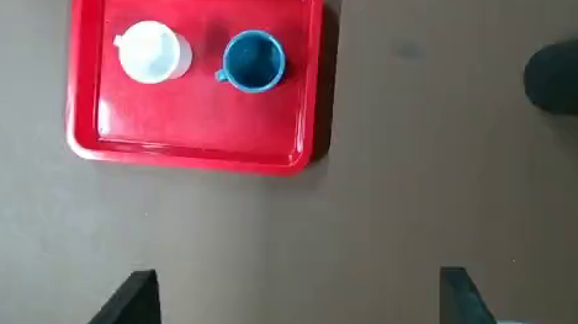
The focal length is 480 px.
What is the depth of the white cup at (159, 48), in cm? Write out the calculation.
True span ~ 8.4 cm
Opposite edges: (120, 62), (185, 40)
Span in the image = sqrt((185 - 120)**2 + (62 - 40)**2) = 69 px
Depth = focal length * true span / span in the image = 480 * 8.4 / 69 = 58.4 cm
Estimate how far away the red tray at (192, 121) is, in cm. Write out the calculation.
True span ~ 33.1 cm
Opposite edges: (69, 58), (316, 75)
Span in the image = sqrt((316 - 69)**2 + (75 - 58)**2) = 248 px
Depth = focal length * true span / span in the image = 480 * 33.1 / 248 = 64.1 cm
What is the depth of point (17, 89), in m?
0.666
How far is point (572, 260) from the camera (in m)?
0.651
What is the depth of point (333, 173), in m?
0.657
